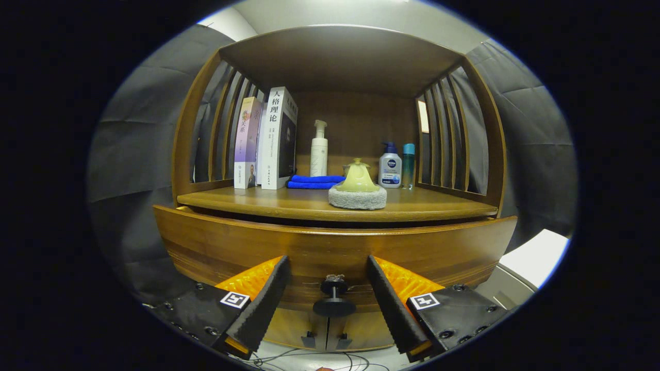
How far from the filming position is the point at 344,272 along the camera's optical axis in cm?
14.2

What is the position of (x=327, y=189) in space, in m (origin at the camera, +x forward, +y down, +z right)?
(0.355, -0.006, -0.015)

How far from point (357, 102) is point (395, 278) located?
1.817 ft

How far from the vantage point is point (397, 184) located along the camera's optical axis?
41.8cm

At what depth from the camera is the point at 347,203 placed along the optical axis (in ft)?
0.64

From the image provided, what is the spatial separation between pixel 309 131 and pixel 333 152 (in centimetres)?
10.9

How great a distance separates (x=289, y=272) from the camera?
13.4 centimetres

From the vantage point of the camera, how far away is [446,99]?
277 mm

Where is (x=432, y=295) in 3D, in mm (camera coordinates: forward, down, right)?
(63, 65, 54)

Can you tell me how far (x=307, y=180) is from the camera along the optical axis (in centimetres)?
35.6

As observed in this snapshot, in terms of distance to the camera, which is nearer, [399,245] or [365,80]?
[399,245]

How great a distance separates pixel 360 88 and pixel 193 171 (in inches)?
20.67

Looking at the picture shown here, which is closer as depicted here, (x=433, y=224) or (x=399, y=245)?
(x=399, y=245)

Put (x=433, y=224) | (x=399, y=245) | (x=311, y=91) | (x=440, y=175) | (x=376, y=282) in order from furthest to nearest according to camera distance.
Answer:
(x=311, y=91) > (x=440, y=175) > (x=433, y=224) > (x=399, y=245) > (x=376, y=282)

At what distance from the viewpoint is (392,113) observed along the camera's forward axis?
18.82 inches

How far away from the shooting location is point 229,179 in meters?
0.34

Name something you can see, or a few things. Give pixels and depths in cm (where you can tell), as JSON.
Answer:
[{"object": "small dark round knob", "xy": [334, 299]}, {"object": "yellowish lidded pot", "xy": [358, 177], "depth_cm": 21.0}, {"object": "folded blue cloth", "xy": [314, 180], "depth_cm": 35.8}, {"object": "white pump bottle", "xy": [319, 149], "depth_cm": 40.5}, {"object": "countertop", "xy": [289, 203], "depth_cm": 21.0}]

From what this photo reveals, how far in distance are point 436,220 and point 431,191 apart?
0.712 ft
